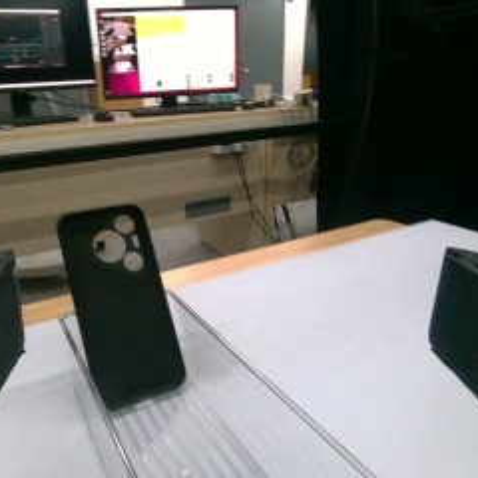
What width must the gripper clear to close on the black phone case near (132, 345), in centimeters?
My estimate is 7.5 cm.
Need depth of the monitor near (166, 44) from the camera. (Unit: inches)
71.5 in from the camera.
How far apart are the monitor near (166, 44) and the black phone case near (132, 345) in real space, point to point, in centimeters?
171.3 cm
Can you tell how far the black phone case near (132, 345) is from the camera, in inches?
14.2 in, roughly.
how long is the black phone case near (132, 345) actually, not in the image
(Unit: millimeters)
Approximately 164 mm.
